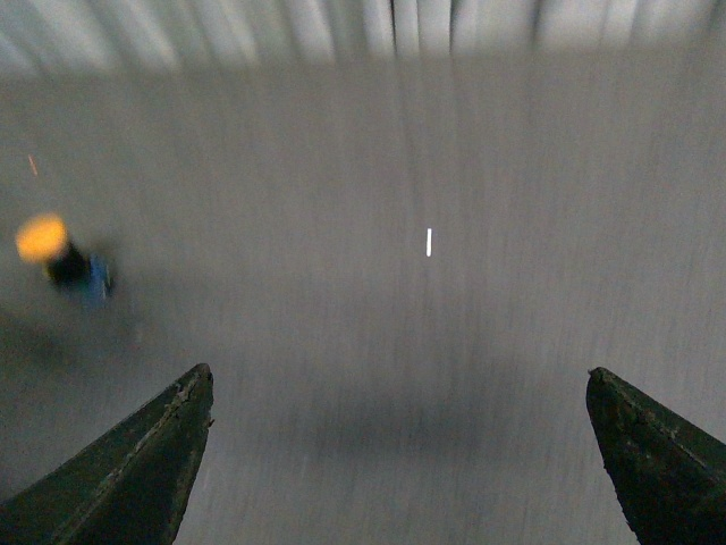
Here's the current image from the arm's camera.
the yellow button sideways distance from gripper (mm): left 259
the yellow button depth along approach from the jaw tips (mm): 240
